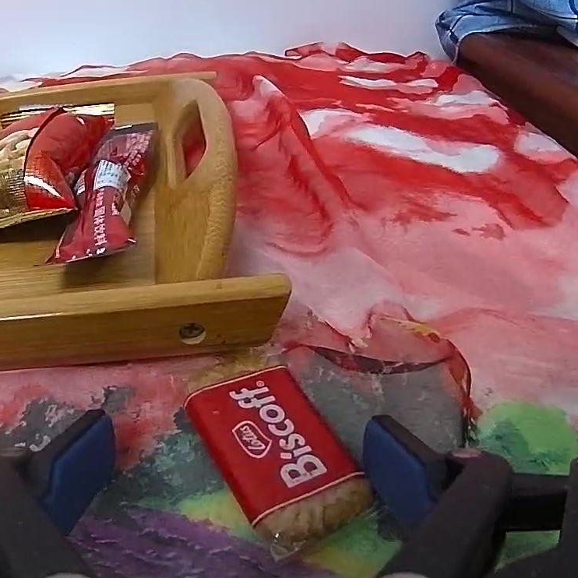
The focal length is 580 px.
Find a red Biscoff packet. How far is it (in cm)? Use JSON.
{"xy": [294, 480], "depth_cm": 14.5}
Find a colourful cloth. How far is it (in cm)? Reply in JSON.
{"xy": [468, 273], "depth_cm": 22.4}
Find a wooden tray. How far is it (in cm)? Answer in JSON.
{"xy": [160, 297], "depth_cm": 17.3}
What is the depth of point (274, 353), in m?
0.187
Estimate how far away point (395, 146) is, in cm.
34.1
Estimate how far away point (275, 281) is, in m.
0.178
